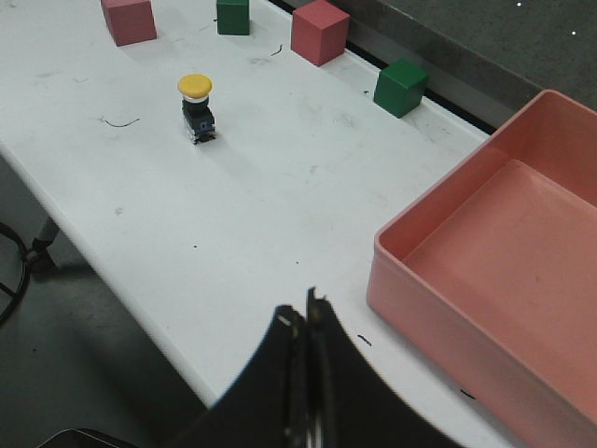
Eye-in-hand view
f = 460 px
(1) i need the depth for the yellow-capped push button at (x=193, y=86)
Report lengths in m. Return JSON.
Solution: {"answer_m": 0.516}
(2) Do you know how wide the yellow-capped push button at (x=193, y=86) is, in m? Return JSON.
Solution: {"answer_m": 0.036}
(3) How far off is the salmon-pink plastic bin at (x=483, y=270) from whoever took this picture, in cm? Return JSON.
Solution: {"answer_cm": 47.8}
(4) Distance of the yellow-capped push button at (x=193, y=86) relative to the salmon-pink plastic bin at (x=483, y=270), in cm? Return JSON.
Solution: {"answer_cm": 37.0}
